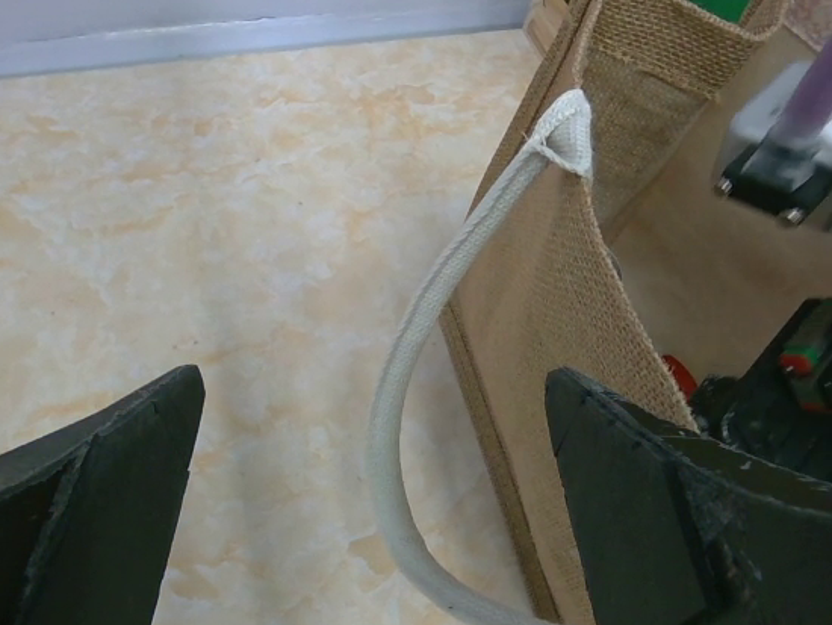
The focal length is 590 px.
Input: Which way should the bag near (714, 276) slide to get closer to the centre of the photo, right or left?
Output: Left.
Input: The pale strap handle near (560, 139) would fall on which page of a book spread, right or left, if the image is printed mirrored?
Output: Left.
